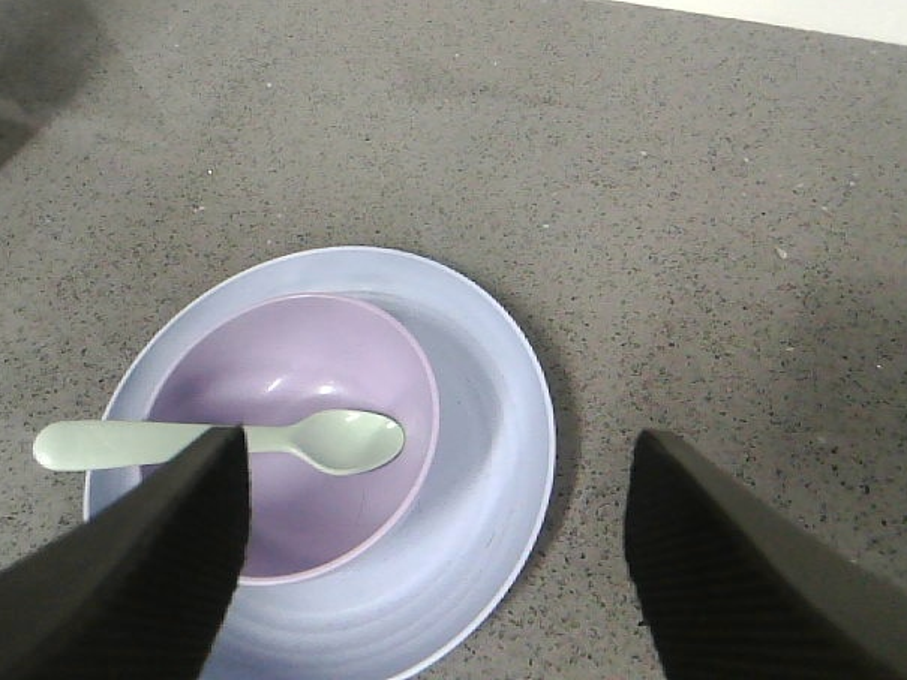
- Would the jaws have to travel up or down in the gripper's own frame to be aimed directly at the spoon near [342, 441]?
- In the gripper frame, the vertical direction toward the spoon near [342, 441] is down.
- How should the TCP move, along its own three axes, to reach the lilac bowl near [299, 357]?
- The fingertips will meet the lilac bowl near [299, 357] after a gripper-frame move of 0.072 m left, 0.097 m down and 0.244 m forward.
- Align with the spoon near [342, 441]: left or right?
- That's left.
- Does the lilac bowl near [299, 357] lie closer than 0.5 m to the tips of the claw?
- yes
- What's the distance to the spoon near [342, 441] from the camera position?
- The camera is 0.360 m from the spoon near [342, 441].
